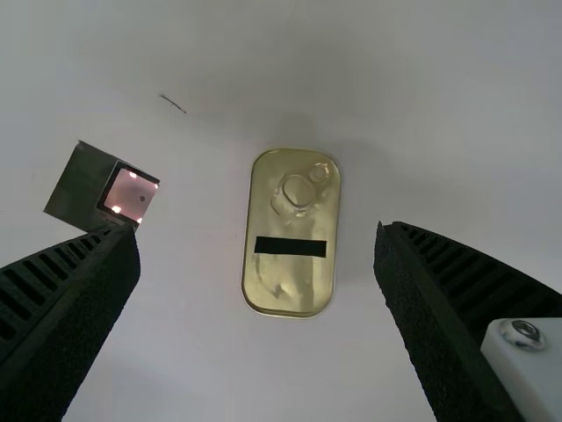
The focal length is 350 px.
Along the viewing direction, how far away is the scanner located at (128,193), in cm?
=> 26.6 centimeters
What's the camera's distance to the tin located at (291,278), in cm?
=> 25.8 centimeters
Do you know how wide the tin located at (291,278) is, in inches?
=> 2.7 inches
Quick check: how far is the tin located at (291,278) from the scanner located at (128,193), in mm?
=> 141 millimeters
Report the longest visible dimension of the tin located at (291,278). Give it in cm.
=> 12.7 centimeters
